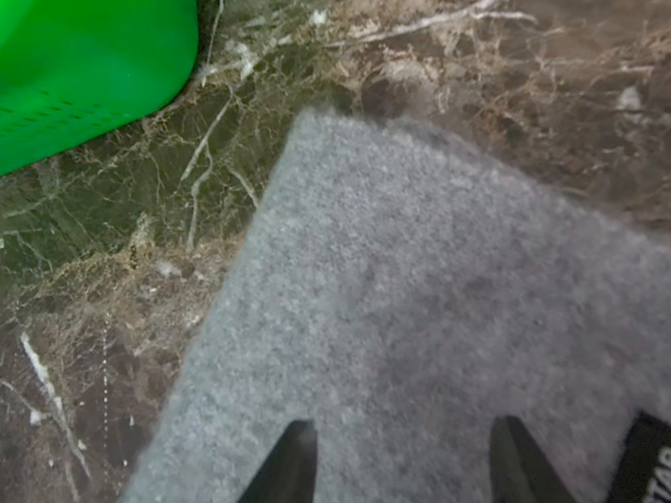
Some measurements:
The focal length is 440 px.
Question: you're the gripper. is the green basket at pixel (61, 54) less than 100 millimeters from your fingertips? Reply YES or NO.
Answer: NO.

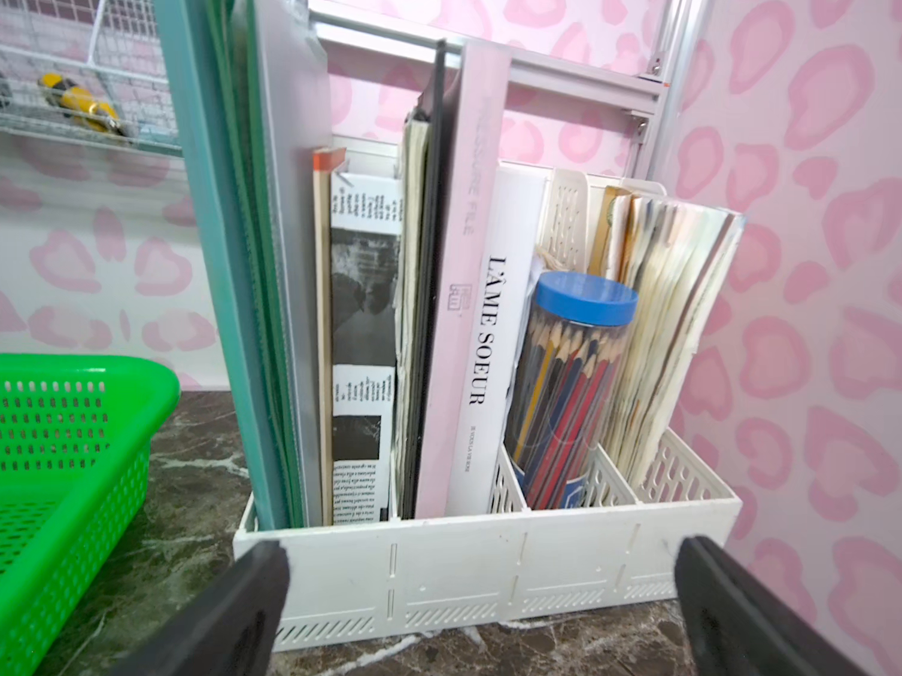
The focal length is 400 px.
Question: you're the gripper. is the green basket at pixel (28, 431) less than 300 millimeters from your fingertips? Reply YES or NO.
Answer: NO.

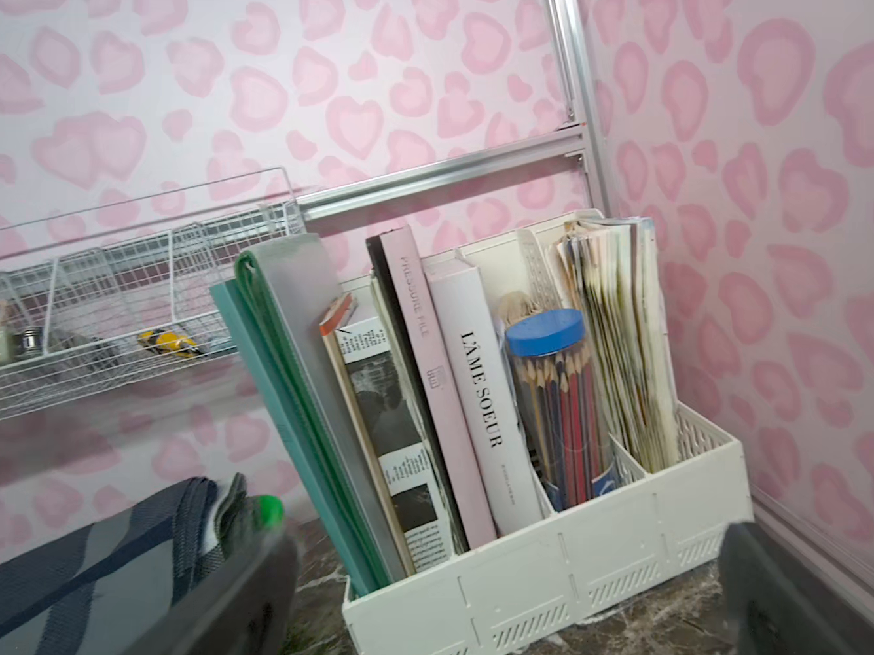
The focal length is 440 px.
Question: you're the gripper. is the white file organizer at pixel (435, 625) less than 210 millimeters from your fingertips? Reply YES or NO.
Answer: NO.

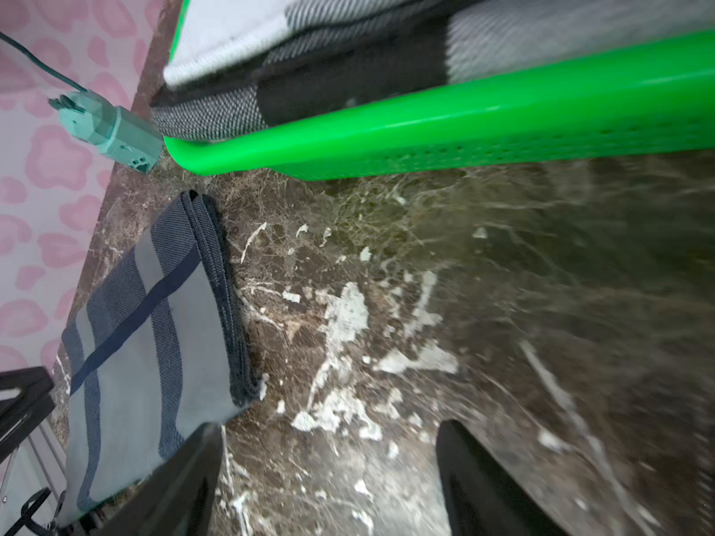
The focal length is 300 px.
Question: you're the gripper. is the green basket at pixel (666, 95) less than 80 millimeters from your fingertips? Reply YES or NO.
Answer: NO.

